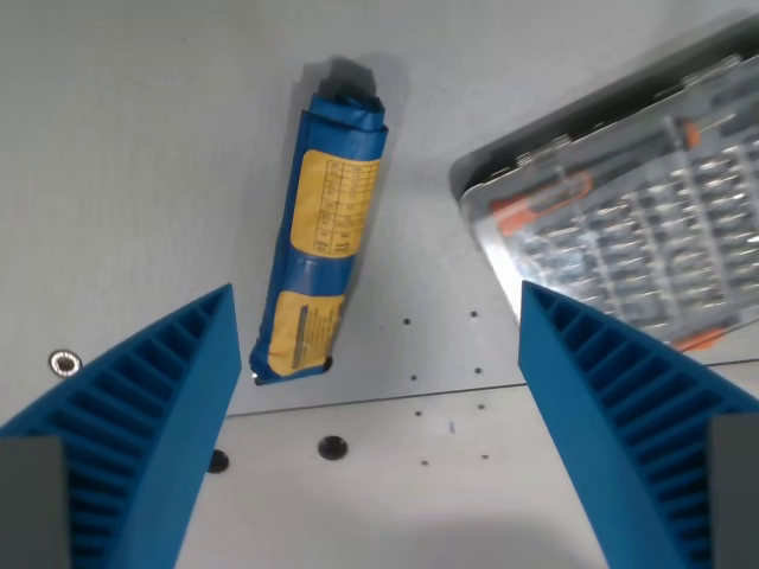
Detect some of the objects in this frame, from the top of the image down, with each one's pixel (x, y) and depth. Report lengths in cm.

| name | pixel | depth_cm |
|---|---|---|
| blue rolled pouch | [340, 140] | 31.0 |
| clear plastic toolbox | [646, 216] | 34.1 |
| metal ring | [63, 363] | 39.5 |

